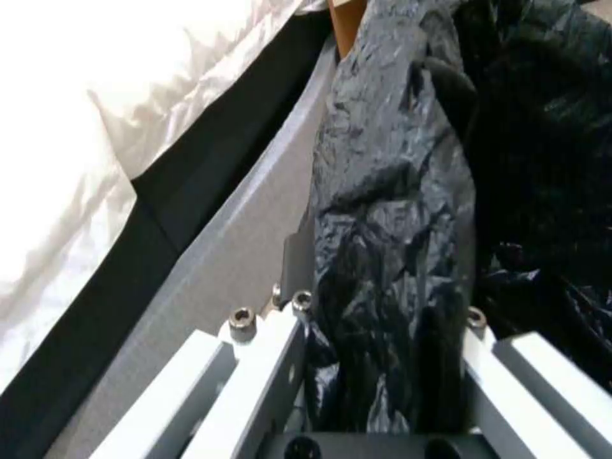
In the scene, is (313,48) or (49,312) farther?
(313,48)

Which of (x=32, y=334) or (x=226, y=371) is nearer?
(x=226, y=371)

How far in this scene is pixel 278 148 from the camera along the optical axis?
2.225 ft

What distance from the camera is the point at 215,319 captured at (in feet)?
1.826

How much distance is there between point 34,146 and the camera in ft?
0.978

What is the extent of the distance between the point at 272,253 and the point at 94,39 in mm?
407

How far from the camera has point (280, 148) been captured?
678 millimetres

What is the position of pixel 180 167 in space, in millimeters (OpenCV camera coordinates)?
(-210, -76, 517)

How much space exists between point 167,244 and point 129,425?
48.2 centimetres

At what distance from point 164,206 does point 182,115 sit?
114 millimetres

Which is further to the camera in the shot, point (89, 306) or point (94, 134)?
point (89, 306)

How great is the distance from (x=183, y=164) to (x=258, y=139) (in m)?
0.191

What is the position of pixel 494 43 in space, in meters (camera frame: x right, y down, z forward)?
(0.098, -0.072, 0.159)

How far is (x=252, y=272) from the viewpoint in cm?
61.6

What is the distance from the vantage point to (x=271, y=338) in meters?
0.087

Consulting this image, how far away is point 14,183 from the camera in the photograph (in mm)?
287

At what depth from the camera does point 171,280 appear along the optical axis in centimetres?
50.4
